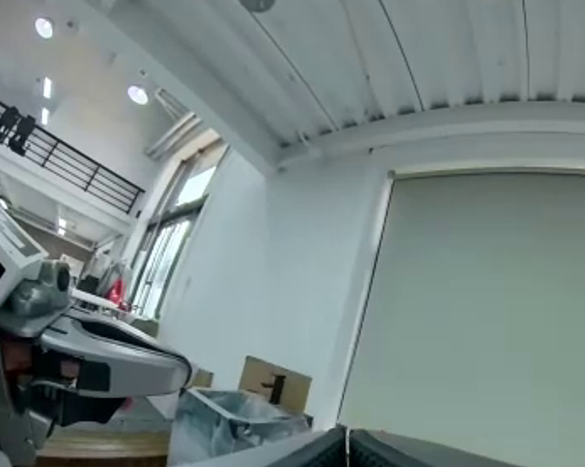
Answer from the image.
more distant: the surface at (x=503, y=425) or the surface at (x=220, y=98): surface at (x=220, y=98)
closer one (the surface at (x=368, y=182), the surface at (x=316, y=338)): surface at (x=316, y=338)
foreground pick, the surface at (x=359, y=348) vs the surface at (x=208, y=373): surface at (x=359, y=348)
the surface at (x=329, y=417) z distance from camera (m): 1.37
